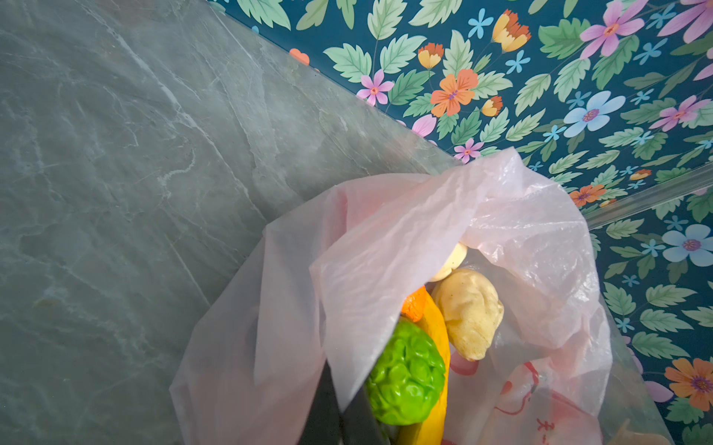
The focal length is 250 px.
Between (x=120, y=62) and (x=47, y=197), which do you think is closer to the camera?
(x=47, y=197)

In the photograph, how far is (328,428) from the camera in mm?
62

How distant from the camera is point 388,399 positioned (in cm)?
13.1

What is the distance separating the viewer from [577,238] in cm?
20.2

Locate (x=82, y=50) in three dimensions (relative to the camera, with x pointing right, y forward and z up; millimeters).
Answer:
(-214, 205, 135)

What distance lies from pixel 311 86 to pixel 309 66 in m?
0.07

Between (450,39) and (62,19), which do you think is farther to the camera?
(450,39)

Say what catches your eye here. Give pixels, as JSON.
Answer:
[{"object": "green fruit", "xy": [405, 377]}, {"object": "film", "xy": [385, 238]}]

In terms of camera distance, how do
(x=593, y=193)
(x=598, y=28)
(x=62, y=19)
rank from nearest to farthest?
(x=62, y=19), (x=598, y=28), (x=593, y=193)

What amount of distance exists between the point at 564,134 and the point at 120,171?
69.7 cm

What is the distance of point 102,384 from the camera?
5.26 inches

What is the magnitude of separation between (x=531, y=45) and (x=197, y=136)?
48.0 centimetres

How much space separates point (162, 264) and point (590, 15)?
22.96 inches

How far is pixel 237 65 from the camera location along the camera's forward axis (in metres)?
0.29

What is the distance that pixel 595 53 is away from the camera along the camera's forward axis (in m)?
0.38

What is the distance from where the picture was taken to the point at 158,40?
0.25 m

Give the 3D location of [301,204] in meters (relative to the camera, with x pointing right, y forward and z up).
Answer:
(-0.042, 0.253, 0.020)

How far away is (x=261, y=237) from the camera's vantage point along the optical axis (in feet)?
0.71
